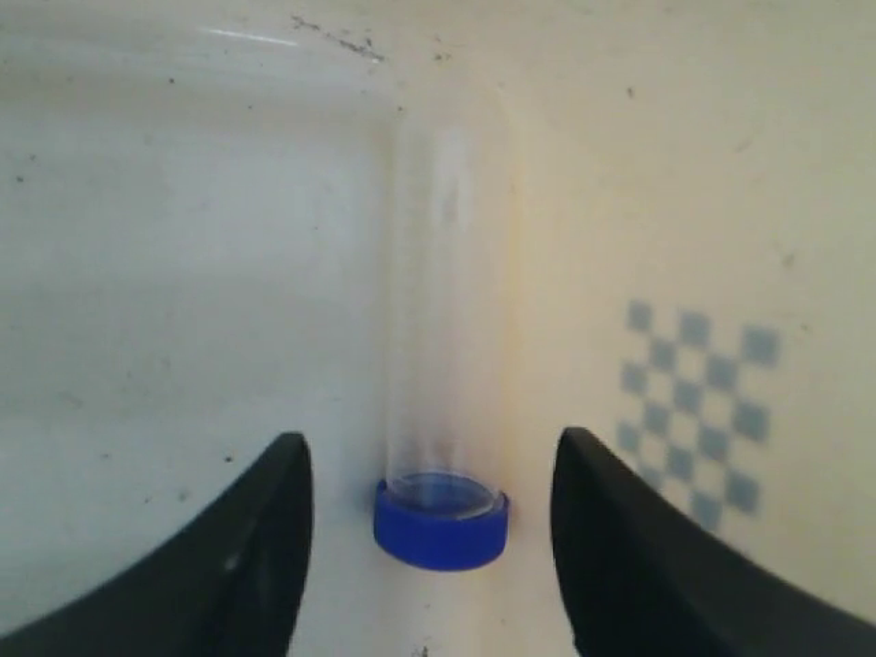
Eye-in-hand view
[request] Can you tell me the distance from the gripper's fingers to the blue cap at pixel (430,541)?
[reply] Close to 1.9 in.
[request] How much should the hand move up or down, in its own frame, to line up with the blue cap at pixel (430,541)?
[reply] Go 1.5 in down.
